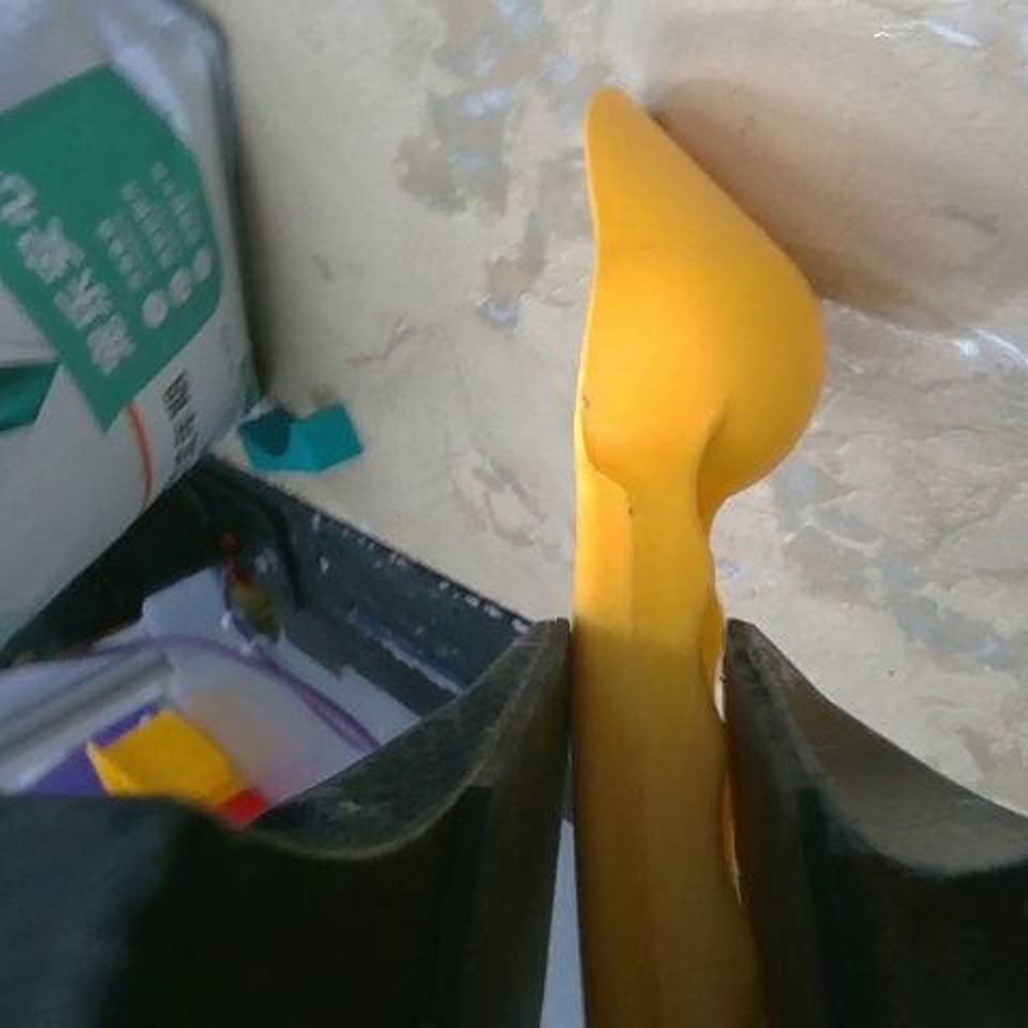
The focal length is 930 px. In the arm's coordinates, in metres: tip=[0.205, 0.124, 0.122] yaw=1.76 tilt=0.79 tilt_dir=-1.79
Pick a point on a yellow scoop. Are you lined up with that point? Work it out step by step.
Yellow scoop: pixel (699, 380)
Spot straight below the gripper: (974, 453)
Gap right in the picture ~ -0.018 m
Gap up in the picture ~ 0.038 m
Picture right, in the arm's axes = (cos(yaw), sin(yaw)) = (cos(1.76), sin(1.76)) = (-0.188, 0.982)
Picture up, in the arm's axes = (-sin(yaw), cos(yaw)) = (-0.982, -0.188)
Move = gap right * picture right + gap up * picture up = -0.018 * (-0.188, 0.982) + 0.038 * (-0.982, -0.188) = (-0.034, -0.025) m
Target = tip + move = (0.205, 0.124) + (-0.034, -0.025) = (0.171, 0.099) m
Distance to move = sqrt((-0.034)**2 + (-0.025)**2) = 0.042 m
Lined up (within 0.02 m)? 0.042 >= 0.02, so no
